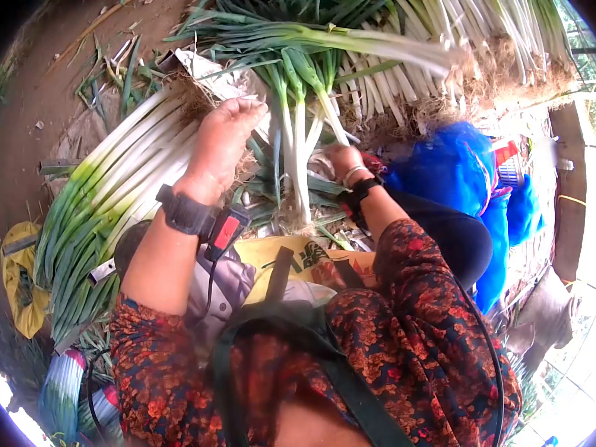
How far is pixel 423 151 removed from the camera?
2.171 ft

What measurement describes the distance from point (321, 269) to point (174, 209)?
35.9cm

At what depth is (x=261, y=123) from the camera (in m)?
0.637

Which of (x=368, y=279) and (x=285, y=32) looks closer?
(x=368, y=279)

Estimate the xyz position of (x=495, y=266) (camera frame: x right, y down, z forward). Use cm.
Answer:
(67.6, 14.2, 55.7)

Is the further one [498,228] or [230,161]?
[498,228]

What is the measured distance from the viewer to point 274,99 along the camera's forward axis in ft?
2.046

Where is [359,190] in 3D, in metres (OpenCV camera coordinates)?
(0.120, -0.065, 0.431)

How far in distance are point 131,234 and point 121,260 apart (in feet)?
0.136

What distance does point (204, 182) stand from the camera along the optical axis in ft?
0.715

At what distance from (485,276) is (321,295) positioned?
64.9 cm

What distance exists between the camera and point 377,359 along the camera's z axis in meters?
0.184

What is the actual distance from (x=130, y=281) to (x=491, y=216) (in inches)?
36.12

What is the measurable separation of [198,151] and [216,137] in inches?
0.99

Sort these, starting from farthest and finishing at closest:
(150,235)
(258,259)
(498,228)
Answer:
(498,228), (258,259), (150,235)

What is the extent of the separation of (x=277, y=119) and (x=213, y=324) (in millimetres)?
569

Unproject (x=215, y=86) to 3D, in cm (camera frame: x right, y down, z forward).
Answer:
(-26.0, -43.2, 59.3)

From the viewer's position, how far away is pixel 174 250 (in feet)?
0.721

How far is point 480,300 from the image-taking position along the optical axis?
23.36 inches

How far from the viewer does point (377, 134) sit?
67.0cm

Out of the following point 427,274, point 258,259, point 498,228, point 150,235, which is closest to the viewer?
point 150,235

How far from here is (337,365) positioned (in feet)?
0.609

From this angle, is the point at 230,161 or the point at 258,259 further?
the point at 258,259
